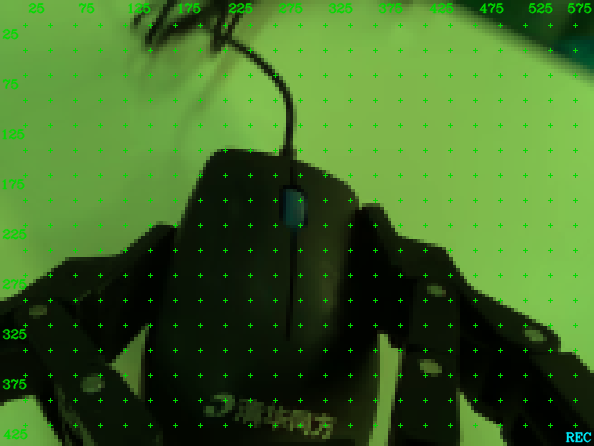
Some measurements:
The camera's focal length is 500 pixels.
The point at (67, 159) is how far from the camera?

about 227 millimetres

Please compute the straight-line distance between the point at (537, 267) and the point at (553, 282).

about 10 millimetres

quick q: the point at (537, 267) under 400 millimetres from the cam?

yes

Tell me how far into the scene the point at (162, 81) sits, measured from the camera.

about 266 millimetres

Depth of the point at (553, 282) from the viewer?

about 269 millimetres

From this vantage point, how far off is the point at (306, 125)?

about 276 millimetres

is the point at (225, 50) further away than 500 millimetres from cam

no

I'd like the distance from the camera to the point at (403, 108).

about 303 millimetres

